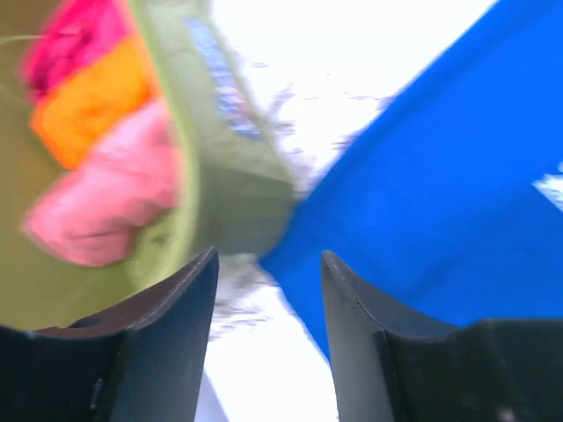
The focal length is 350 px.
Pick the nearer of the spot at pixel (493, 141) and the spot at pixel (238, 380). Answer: the spot at pixel (493, 141)
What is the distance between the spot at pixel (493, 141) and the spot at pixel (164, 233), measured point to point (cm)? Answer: 33.2 centimetres
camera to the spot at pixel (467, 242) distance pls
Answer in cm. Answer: 25.7 centimetres
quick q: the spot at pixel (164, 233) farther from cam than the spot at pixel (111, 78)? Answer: yes
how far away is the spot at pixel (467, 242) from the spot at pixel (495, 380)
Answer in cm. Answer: 25.4 centimetres
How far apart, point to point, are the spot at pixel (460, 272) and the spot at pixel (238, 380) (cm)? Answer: 25.4 centimetres
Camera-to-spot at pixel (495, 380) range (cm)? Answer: 3.2 centimetres
